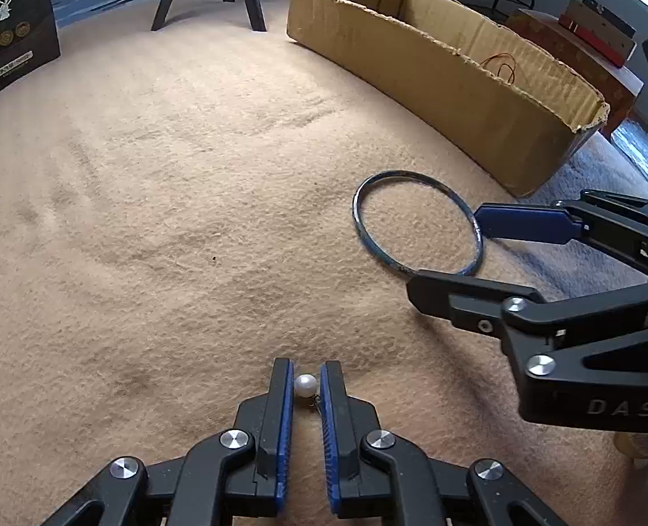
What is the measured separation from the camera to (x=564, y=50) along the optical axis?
106.5 cm

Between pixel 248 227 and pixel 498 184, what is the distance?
6.20 inches

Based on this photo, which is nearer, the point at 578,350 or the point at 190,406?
the point at 578,350

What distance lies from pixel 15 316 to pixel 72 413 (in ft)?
0.18

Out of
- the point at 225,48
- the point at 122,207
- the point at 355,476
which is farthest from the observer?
the point at 225,48

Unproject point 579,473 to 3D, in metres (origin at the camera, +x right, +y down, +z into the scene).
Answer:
(0.121, 0.095, 0.110)

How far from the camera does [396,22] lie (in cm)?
18.1

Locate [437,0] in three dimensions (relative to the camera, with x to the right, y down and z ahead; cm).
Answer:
(12.8, -28.6, 29.2)

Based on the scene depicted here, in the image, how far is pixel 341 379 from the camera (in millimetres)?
106

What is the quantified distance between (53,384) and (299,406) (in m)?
0.10

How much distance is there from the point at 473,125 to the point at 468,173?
0.03 metres

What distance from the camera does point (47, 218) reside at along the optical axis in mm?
139

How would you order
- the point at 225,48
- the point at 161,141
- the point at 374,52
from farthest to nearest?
the point at 225,48
the point at 374,52
the point at 161,141

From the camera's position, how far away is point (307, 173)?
177 mm

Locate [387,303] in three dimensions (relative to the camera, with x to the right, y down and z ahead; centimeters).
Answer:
(2.6, 1.6, 14.3)

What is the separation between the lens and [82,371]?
0.10 meters

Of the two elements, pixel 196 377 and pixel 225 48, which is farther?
pixel 225 48

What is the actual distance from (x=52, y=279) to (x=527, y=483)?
0.726ft

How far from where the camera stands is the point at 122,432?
0.319ft

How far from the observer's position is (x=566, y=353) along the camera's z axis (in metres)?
0.07

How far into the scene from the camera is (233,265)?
0.462 feet

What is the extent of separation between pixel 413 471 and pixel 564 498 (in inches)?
4.42

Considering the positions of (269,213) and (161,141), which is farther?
(161,141)
